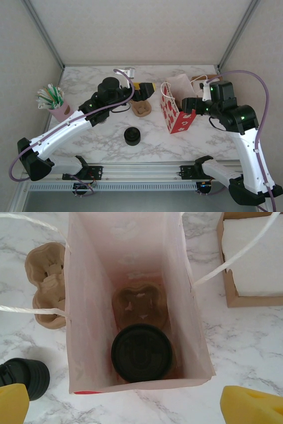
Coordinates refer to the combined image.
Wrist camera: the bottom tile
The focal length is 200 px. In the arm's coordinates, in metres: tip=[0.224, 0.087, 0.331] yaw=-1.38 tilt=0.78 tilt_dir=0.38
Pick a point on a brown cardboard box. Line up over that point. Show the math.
Brown cardboard box: pixel (258, 263)
Spot straight below the gripper: (154, 389)
Offset right in the picture ~ 0.223 m
Offset up in the picture ~ 0.242 m
Picture right, in the arm's axes = (cos(yaw), sin(yaw)) = (cos(-1.38), sin(-1.38)) = (0.190, -0.982)
Picture up, in the arm's axes = (-sin(yaw), cos(yaw)) = (0.982, 0.190)
Move = offset right * picture right + offset up * picture up = 0.223 * (0.190, -0.982) + 0.242 * (0.982, 0.190) = (0.280, -0.173) m
New position = tip + move = (0.224, 0.087) + (0.280, -0.173) = (0.504, -0.086) m
Length of the move = sqrt(0.280**2 + (-0.173)**2) = 0.329 m
Already lined up (within 0.02 m)? 0.329 >= 0.02, so no
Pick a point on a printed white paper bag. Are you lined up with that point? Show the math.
Printed white paper bag: pixel (90, 297)
Spot straight below the gripper: (154, 389)
Offset right in the picture ~ -0.069 m
Offset up in the picture ~ 0.115 m
Picture right, in the arm's axes = (cos(yaw), sin(yaw)) = (cos(-1.38), sin(-1.38)) = (0.190, -0.982)
Picture up, in the arm's axes = (-sin(yaw), cos(yaw)) = (0.982, 0.190)
Move = offset right * picture right + offset up * picture up = -0.069 * (0.190, -0.982) + 0.115 * (0.982, 0.190) = (0.100, 0.090) m
New position = tip + move = (0.224, 0.087) + (0.100, 0.090) = (0.324, 0.177) m
Length of the move = sqrt(0.100**2 + 0.090**2) = 0.135 m
Lined up (within 0.02 m)? 0.135 >= 0.02, so no
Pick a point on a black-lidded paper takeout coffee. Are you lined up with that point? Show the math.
Black-lidded paper takeout coffee: pixel (141, 352)
Spot straight below the gripper: (154, 389)
Offset right in the picture ~ -0.010 m
Offset up in the picture ~ 0.050 m
Picture right, in the arm's axes = (cos(yaw), sin(yaw)) = (cos(-1.38), sin(-1.38)) = (0.190, -0.982)
Picture up, in the arm's axes = (-sin(yaw), cos(yaw)) = (0.982, 0.190)
Move = offset right * picture right + offset up * picture up = -0.010 * (0.190, -0.982) + 0.050 * (0.982, 0.190) = (0.047, 0.019) m
New position = tip + move = (0.224, 0.087) + (0.047, 0.019) = (0.271, 0.106) m
Length of the move = sqrt(0.047**2 + 0.019**2) = 0.051 m
Lined up (within 0.02 m)? 0.051 >= 0.02, so no
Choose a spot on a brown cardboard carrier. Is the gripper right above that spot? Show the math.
Brown cardboard carrier: pixel (138, 304)
Spot straight below the gripper: (154, 389)
Offset right in the picture ~ -0.025 m
Offset up in the picture ~ 0.174 m
Picture right, in the arm's axes = (cos(yaw), sin(yaw)) = (cos(-1.38), sin(-1.38)) = (0.190, -0.982)
Picture up, in the arm's axes = (-sin(yaw), cos(yaw)) = (0.982, 0.190)
Move = offset right * picture right + offset up * picture up = -0.025 * (0.190, -0.982) + 0.174 * (0.982, 0.190) = (0.166, 0.058) m
New position = tip + move = (0.224, 0.087) + (0.166, 0.058) = (0.390, 0.145) m
Length of the move = sqrt(0.166**2 + 0.058**2) = 0.176 m
Lined up (within 0.02 m)? 0.176 >= 0.02, so no
